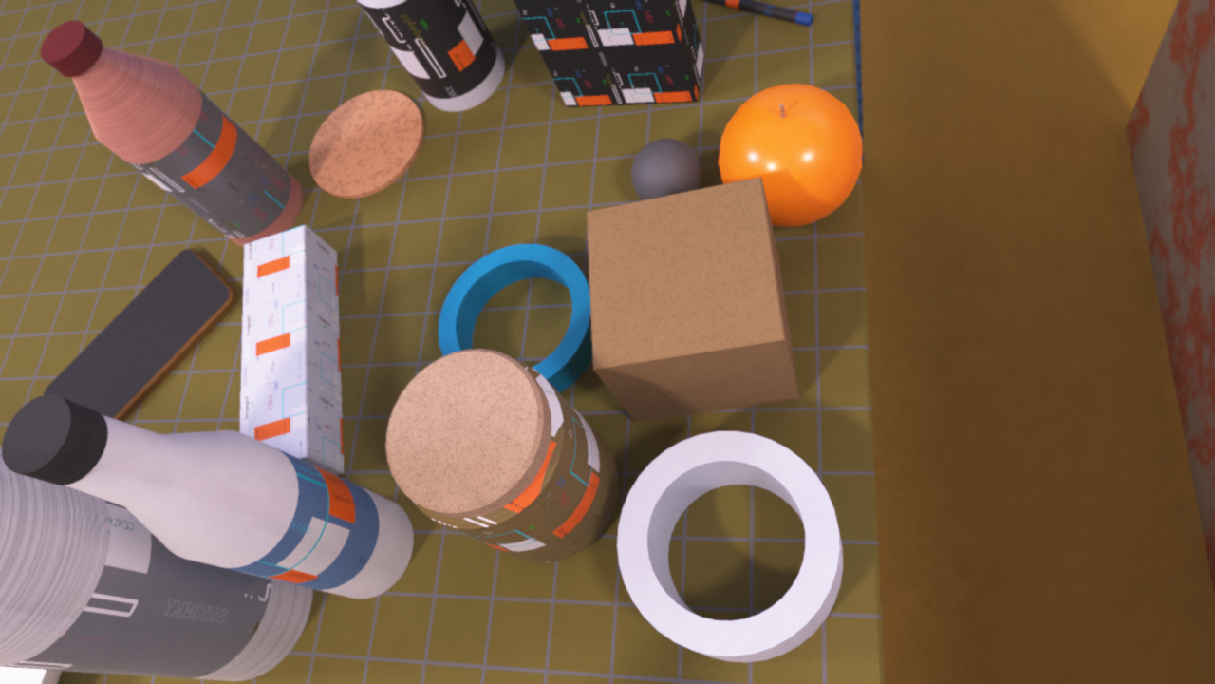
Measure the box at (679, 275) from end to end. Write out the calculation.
True span ≈ 12.0 cm
Edge pixels: (668, 196), (700, 412)
Span in pixels = sqrt((700 - 668)^2 + (412 - 196)^2) = 218 px
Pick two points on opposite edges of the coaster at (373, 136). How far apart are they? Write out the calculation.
True span ≈ 9.3 cm
Edge pixels: (322, 188), (410, 100)
Span in pixels = sqrt((410 - 322)^2 + (188 - 100)^2) = 124 px
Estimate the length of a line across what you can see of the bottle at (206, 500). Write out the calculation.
True span ≈ 5.7 cm
Edge pixels: (192, 560), (223, 430)
Span in pixels = sqrt((223 - 192)^2 + (560 - 430)^2) = 134 px
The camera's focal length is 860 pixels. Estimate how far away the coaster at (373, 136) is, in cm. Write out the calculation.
Depth = focal length * true span / span in pixels = 860 * 9.3 / 124 = 64.5 cm
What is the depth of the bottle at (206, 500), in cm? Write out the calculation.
Depth = focal length * true span / span in pixels = 860 * 5.7 / 134 = 36.6 cm
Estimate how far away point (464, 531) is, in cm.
39.8
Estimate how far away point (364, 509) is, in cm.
46.2
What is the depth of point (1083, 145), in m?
1.146
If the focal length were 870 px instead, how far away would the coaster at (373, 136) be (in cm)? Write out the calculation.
Depth = focal length * true span / span in pixels = 870 * 9.3 / 124 = 65.3 cm
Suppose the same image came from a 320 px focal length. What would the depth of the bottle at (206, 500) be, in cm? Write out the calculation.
Depth = focal length * true span / span in pixels = 320 * 5.7 / 134 = 13.6 cm
